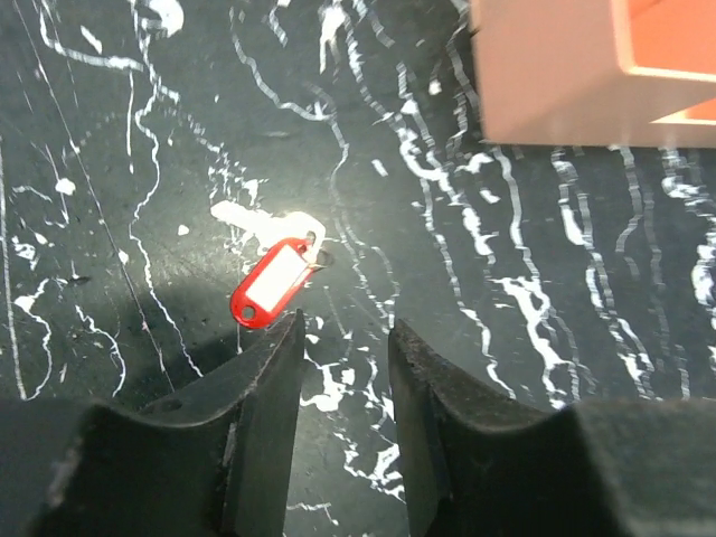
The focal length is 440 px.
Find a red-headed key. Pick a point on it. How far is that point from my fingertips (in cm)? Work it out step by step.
Where the fingertips would meet: pixel (344, 327), depth ≈ 14.9 cm
Red-headed key: pixel (282, 271), depth ≈ 20.6 cm
Ahead = object depth - fingertip depth = 20.6 - 14.9 = 5.7 cm
Right of the fingertips ≈ -3.0 cm
Down from the fingertips ≈ -1.9 cm
Total distance = √(ahead² + right² + down²) = √(5.7² + (-3.0)² + (-1.9)²) = 6.7 cm
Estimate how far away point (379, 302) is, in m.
0.225
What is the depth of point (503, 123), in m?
0.239
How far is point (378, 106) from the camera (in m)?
0.231
